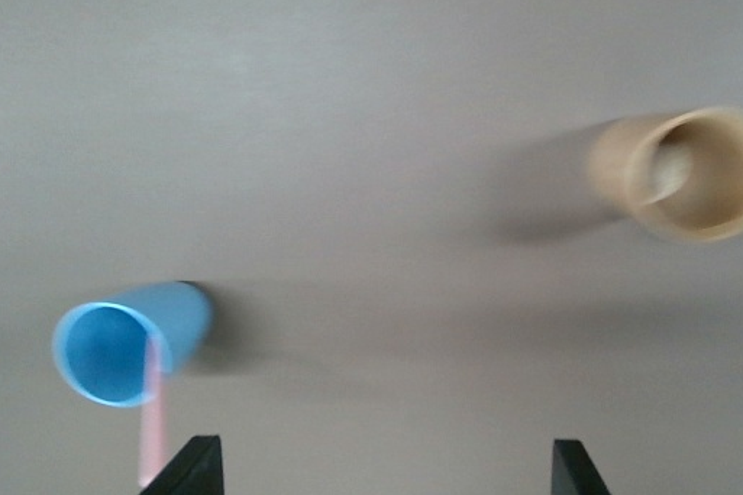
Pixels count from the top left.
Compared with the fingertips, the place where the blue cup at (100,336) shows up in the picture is higher.
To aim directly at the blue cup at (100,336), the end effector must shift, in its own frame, down.
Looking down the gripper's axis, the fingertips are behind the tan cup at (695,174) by 27.0 centimetres.
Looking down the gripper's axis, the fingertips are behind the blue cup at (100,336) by 27.1 centimetres.
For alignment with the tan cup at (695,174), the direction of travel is right.
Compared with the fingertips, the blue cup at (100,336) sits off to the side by 24.6 centimetres to the left.
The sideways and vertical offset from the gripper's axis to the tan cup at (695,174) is 21.5 centimetres to the right and 8.5 centimetres up.
